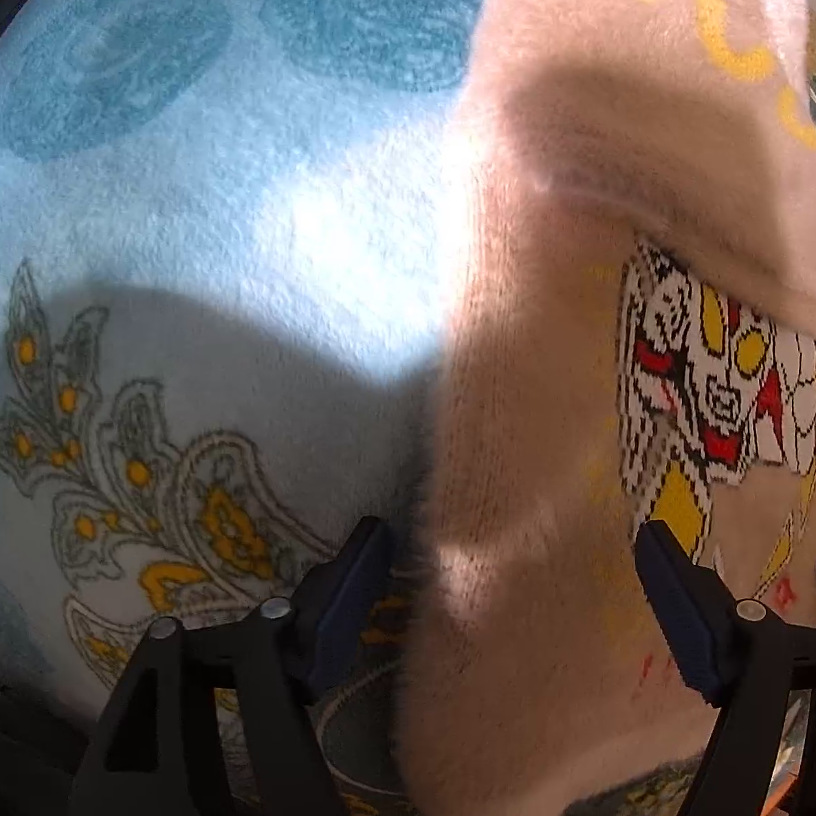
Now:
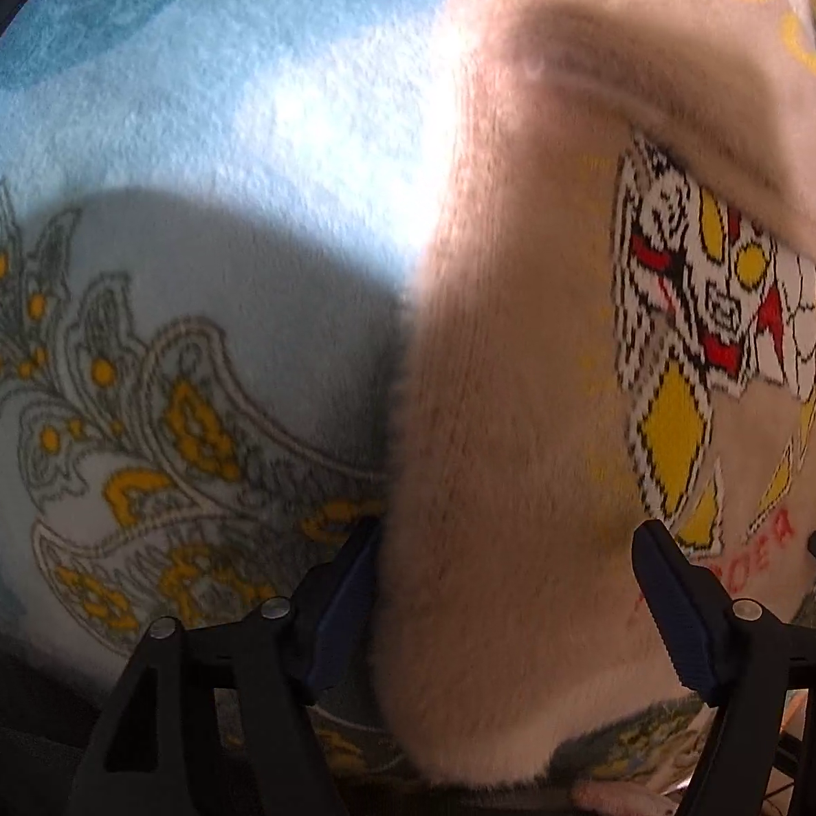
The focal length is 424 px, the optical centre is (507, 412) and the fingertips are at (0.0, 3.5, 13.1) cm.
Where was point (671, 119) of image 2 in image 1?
[673, 225]
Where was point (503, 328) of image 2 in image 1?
[517, 455]
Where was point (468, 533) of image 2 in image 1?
[486, 634]
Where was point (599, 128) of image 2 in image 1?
[605, 237]
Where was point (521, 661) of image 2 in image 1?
[532, 737]
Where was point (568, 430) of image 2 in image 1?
[576, 537]
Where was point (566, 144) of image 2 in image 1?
[574, 255]
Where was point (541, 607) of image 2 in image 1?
[548, 687]
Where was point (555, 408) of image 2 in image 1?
[562, 514]
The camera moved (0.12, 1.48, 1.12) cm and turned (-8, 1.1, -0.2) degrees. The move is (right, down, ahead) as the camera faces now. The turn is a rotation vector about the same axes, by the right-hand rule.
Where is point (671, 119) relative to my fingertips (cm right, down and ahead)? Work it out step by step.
Same point in image 1: (673, 225)
Lens distortion: too large to triangulate
Depth ≈ 11.8 cm
Right of the camera ≈ 5.9 cm
Down from the camera ≈ -10.6 cm
Offset = (right, down, depth) − fingertips = (5.9, -10.6, 11.8) − (0.0, 3.5, 13.1) = (5.9, -14.1, -1.3) cm
Between the fingers? no
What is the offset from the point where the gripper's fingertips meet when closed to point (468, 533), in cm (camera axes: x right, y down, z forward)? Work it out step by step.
Same point in image 1: (486, 634)
Lens distortion: too large to triangulate
Depth ≈ 11.3 cm
Right of the camera = (x − centre x) × depth / focal length = (468 − 507) × 11.3 / 424 = -1.0 cm
Down from the camera = (y − centre y) × depth / focal length = (533 − 412) × 11.3 / 424 = 3.2 cm
Offset = (right, down, depth) − fingertips = (-1.0, 3.2, 11.3) − (0.0, 3.5, 13.1) = (-1.0, -0.3, -1.8) cm
Between the fingers? yes
